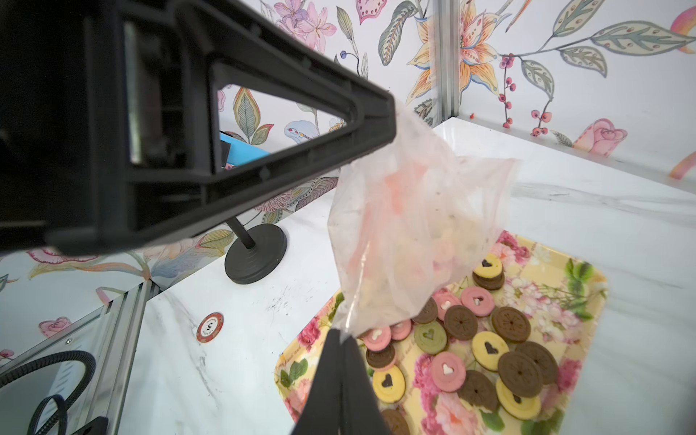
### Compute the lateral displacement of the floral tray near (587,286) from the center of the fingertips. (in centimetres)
Estimate: 24 cm to the right.

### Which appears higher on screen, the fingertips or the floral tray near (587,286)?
The floral tray near (587,286) is higher in the frame.

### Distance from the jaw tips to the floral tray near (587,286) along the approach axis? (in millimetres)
The floral tray near (587,286): 122 mm.

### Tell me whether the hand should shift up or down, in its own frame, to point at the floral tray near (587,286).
Move the gripper down.

